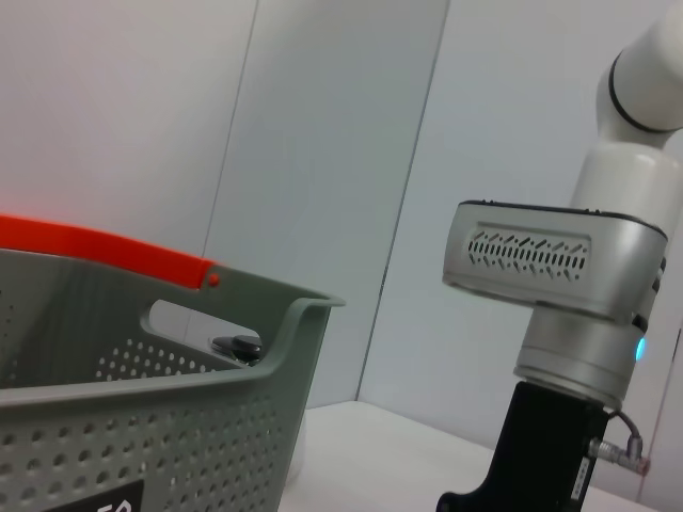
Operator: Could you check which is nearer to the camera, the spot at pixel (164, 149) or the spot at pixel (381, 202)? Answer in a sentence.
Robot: The spot at pixel (164, 149) is closest.
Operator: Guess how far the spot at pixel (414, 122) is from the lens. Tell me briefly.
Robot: 93.6 centimeters or so.
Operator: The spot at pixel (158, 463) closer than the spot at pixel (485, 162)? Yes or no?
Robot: yes
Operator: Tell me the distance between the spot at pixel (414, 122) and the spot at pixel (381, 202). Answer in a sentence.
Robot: It comes to 13.0 centimeters.
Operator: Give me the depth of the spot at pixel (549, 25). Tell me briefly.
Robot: Maybe 87.9 centimeters.
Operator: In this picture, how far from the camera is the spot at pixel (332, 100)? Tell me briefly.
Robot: About 76.0 centimeters from the camera.
